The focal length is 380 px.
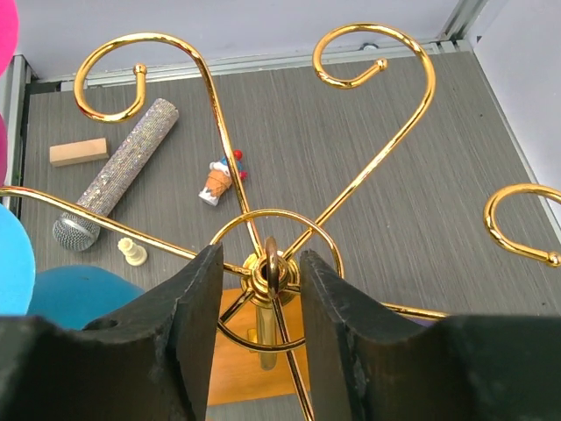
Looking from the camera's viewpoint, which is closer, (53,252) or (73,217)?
(73,217)

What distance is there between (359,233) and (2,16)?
1.450 ft

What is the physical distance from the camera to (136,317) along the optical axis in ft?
0.25

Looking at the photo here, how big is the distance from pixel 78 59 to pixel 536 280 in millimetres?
745

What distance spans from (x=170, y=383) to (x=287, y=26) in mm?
646

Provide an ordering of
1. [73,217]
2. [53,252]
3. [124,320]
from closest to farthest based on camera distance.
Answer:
1. [124,320]
2. [73,217]
3. [53,252]

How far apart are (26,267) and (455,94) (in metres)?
0.64

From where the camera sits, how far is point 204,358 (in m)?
0.10

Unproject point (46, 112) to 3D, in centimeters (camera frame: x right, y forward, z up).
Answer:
(-34.2, 53.8, 14.3)

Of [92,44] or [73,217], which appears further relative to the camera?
[92,44]

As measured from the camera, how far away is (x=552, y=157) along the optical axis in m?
0.54

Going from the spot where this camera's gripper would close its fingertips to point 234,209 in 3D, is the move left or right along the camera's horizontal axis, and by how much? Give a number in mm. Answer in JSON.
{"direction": "left", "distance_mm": 53}

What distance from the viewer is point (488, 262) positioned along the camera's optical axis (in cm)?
50.2

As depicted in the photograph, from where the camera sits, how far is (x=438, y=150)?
0.56 meters

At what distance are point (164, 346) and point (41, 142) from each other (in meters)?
0.57

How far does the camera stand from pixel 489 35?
2.044ft

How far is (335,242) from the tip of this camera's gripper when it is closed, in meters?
0.36

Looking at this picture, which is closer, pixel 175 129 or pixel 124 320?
pixel 124 320

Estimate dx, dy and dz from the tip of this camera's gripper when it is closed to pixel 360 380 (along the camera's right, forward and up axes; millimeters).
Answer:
(20, -92, -8)

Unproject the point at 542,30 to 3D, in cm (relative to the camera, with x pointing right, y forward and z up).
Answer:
(35.9, 52.9, 24.7)

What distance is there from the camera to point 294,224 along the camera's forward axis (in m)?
0.50

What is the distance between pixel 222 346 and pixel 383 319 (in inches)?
14.82

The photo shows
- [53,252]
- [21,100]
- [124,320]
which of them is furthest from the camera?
[21,100]

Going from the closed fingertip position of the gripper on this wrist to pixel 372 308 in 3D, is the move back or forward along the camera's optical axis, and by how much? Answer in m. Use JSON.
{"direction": "back", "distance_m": 0.063}

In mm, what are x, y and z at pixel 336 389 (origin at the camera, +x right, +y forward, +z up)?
(11, 73, -34)

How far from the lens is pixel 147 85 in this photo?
0.57 meters

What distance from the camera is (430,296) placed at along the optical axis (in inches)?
18.90
